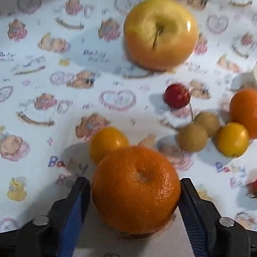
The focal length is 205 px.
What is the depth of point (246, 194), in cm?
14.1
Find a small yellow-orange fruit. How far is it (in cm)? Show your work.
Position in the image: (108, 141)
Opposite edges: (89, 152), (122, 132)
Span in pixels = √((122 − 89)² + (152 − 132)²) = 39 px
Real span ≈ 2.6 cm
Distance = focal length × real span ÷ span in pixels = 205 × 2.6 ÷ 39 = 13.7 cm
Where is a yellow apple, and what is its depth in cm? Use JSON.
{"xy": [161, 34], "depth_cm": 20.0}
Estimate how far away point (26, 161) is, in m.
0.140
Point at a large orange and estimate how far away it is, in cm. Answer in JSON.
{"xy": [135, 190], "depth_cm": 9.3}
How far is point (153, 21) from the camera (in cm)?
19.7
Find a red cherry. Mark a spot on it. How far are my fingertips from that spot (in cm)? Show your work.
Where the fingertips would meet: pixel (131, 182), depth ≈ 13.1 cm
Red cherry: pixel (176, 95), depth ≈ 19.1 cm
Ahead = object depth − fingertip depth = 19.1 − 13.1 = 6.0 cm
Right of the fingertips ≈ 4.3 cm
Down from the fingertips ≈ -6.7 cm
Straight-line distance = √(ahead² + right² + down²) = √(6.0² + 4.3² + (-6.7)²) = 10.0 cm
